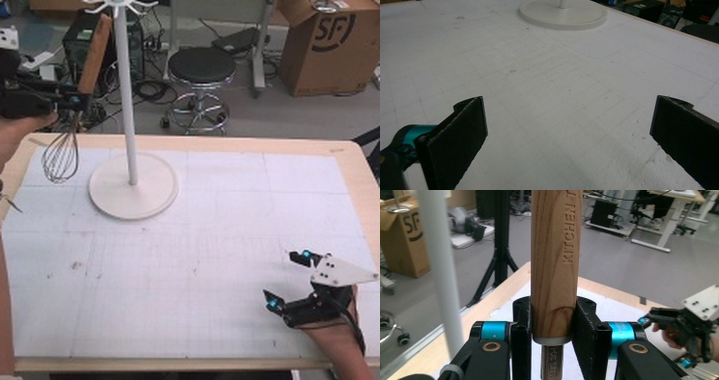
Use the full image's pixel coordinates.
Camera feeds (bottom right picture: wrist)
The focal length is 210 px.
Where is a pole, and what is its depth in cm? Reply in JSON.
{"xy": [441, 267], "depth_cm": 17.2}
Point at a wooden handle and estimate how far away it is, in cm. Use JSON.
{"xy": [555, 262], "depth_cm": 7.9}
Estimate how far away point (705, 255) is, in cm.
276.5
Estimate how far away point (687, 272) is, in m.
2.311
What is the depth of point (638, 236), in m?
3.011
